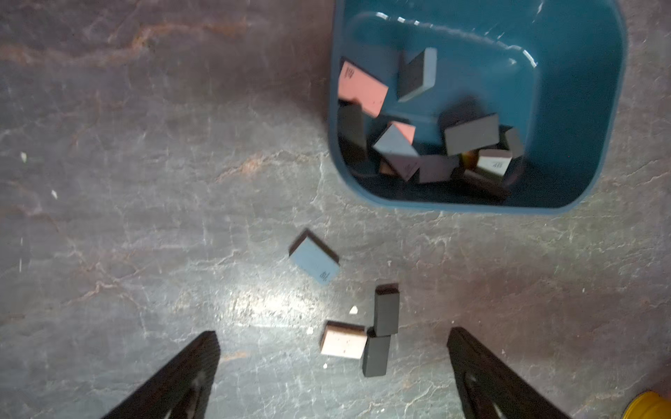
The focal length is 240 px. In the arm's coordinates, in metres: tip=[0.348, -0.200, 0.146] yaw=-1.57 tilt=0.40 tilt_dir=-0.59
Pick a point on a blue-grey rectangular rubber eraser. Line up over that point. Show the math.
Blue-grey rectangular rubber eraser: pixel (308, 256)
Spot straight below the gripper: (302, 247)
Error right in the picture ≈ 0.006 m
Error up in the picture ≈ -0.009 m
Picture right, in the arm's axes = (cos(yaw), sin(yaw)) = (cos(-1.57), sin(-1.57)) = (0.001, -1.000)
Picture up, in the arm's axes = (-sin(yaw), cos(yaw)) = (1.000, 0.001)
Move = error right · picture right + error up · picture up = 0.006 · (0.001, -1.000) + (-0.009) · (1.000, 0.001) = (-0.009, -0.006) m
New position = tip + move = (0.348, -0.200) + (-0.009, -0.006) = (0.339, -0.206) m
Distance to move = √((-0.009)² + (-0.006)²) = 0.011 m
Lined up before the move (within 0.02 m)? 0.011 < 0.02, so yes
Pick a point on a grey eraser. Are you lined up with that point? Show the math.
Grey eraser: pixel (418, 72)
Spot straight below the gripper: (302, 247)
Error right in the picture ≈ 0.090 m
Error up in the picture ≈ 0.136 m
Picture right, in the arm's axes = (cos(yaw), sin(yaw)) = (cos(-1.57), sin(-1.57)) = (0.001, -1.000)
Picture up, in the arm's axes = (-sin(yaw), cos(yaw)) = (1.000, 0.001)
Move = error right · picture right + error up · picture up = 0.090 · (0.001, -1.000) + 0.136 · (1.000, 0.001) = (0.136, -0.090) m
New position = tip + move = (0.348, -0.200) + (0.136, -0.090) = (0.484, -0.290) m
Distance to move = √(0.136² + (-0.090)²) = 0.163 m
Lined up (within 0.02 m)? 0.163 ≥ 0.02, so no
